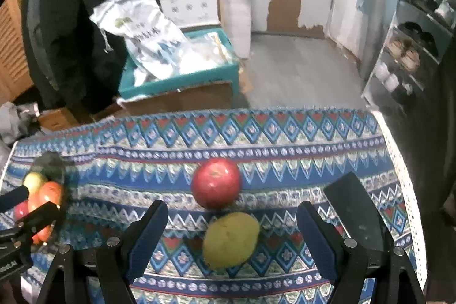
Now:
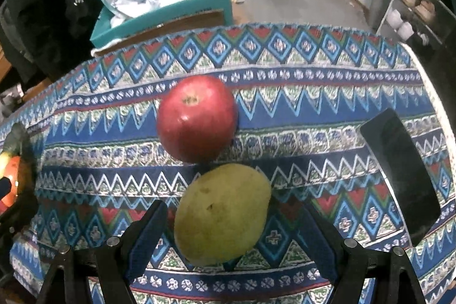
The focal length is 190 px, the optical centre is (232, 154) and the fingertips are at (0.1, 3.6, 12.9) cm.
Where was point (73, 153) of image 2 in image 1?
[118, 192]
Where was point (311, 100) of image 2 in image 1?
[291, 170]
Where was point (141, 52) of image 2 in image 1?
[172, 124]
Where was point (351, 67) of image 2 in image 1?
[323, 142]
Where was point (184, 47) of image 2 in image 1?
[206, 126]
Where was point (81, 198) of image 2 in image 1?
[125, 226]
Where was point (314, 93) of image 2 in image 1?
[293, 165]
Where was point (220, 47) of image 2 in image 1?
[231, 129]
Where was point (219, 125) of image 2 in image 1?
[231, 190]
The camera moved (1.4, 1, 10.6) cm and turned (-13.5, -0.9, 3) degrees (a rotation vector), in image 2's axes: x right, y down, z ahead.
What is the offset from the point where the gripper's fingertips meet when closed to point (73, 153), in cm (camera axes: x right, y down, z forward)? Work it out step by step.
In image 1: (118, 192)
Lens distortion: too large to triangulate
Depth ≈ 17.0 cm
Right of the camera ≈ -19.2 cm
Down from the camera ≈ -0.1 cm
Offset = (right, down, depth) - fingertips = (-19.2, -0.1, 17.0) - (0.1, 3.6, 12.9) = (-19.3, -3.7, 4.1) cm
Would closing now pinch that exact spot? no
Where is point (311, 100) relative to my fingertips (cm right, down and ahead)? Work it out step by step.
In image 1: (291, 170)
Lens distortion: too large to triangulate
Depth ≈ 18.8 cm
Right of the camera ≈ 8.7 cm
Down from the camera ≈ -5.9 cm
Offset = (right, down, depth) - fingertips = (8.7, -5.9, 18.8) - (0.1, 3.6, 12.9) = (8.6, -9.5, 5.9) cm
Would closing now pinch that exact spot? no
